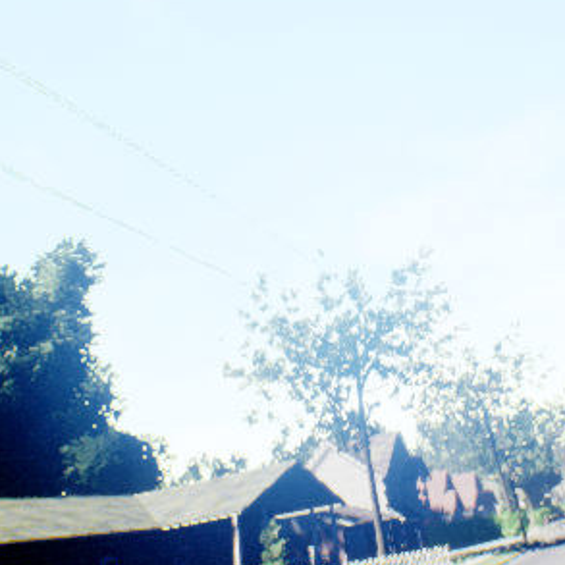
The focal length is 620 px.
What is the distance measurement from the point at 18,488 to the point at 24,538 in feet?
76.9

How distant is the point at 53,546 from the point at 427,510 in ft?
150

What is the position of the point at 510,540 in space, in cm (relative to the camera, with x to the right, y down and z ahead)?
(2077, 2280, 5619)

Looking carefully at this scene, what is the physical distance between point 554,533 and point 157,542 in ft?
125

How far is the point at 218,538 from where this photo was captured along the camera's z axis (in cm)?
3670

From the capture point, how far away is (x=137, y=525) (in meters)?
30.5

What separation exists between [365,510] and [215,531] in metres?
24.9

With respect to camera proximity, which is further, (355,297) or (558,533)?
(558,533)

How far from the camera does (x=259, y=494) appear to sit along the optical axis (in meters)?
30.8

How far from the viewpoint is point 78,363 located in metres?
48.2

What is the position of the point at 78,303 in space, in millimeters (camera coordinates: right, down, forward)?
(-15647, 1261, 52511)

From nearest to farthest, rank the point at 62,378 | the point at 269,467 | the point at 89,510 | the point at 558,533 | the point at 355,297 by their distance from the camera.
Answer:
1. the point at 89,510
2. the point at 269,467
3. the point at 355,297
4. the point at 62,378
5. the point at 558,533

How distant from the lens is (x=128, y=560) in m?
30.8

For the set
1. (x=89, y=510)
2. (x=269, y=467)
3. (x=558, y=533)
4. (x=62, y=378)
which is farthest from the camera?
(x=558, y=533)

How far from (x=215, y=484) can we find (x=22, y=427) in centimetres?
1765

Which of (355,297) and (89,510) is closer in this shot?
(89,510)

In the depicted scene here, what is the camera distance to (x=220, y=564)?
3632 centimetres

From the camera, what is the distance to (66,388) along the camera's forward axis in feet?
163

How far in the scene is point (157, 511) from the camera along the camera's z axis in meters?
34.0

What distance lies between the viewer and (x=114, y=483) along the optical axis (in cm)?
7221

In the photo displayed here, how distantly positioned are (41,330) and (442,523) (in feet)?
147

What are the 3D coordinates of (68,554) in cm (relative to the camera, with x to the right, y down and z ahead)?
(-827, 1071, 2819)

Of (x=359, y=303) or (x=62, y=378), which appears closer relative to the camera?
(x=359, y=303)
